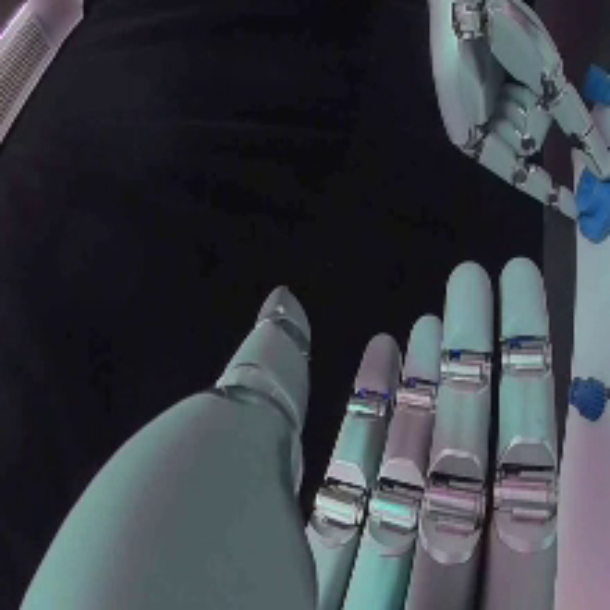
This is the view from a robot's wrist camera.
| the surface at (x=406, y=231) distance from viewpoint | 780 millimetres |
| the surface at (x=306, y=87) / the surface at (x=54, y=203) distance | 777 millimetres |
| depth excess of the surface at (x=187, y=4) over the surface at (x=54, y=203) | 364 millimetres |
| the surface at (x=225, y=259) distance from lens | 810 millimetres |
